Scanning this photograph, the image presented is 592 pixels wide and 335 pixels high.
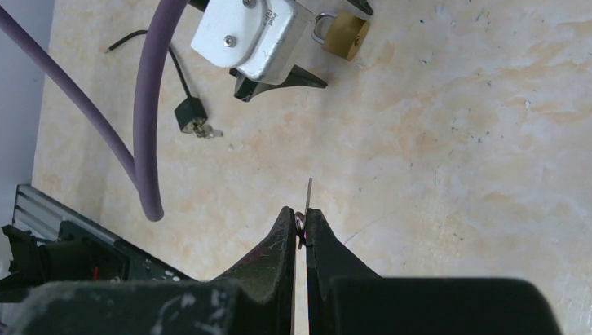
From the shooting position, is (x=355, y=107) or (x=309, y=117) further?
(x=309, y=117)

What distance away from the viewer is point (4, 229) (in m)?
0.473

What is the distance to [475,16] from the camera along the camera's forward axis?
0.855ft

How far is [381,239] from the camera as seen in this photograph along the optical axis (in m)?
0.298

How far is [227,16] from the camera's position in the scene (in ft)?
0.543

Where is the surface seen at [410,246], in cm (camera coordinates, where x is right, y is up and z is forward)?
(9.4, -6.5, 28.4)

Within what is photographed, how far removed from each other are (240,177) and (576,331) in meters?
0.315

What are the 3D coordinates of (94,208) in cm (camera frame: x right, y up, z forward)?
(-31.5, -6.4, 56.7)

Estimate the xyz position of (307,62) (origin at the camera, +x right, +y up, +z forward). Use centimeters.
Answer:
(1.2, 10.4, 34.6)

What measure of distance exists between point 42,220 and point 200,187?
428 mm

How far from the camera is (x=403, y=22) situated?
293mm

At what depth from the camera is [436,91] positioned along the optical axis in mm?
276

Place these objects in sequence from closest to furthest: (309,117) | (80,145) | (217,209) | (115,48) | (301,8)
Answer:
1. (301,8)
2. (309,117)
3. (217,209)
4. (115,48)
5. (80,145)

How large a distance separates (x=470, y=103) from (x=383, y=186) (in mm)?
95

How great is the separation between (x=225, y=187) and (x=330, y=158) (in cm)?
13.9

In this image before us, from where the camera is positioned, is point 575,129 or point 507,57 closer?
point 575,129

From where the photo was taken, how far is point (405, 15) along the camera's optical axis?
0.292 meters

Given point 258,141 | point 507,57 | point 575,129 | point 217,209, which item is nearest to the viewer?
point 575,129

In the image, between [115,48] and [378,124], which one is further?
[115,48]

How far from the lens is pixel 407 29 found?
0.953 ft

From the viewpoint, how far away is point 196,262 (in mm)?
428

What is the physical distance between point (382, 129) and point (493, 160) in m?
0.091

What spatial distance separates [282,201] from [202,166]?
0.409 ft
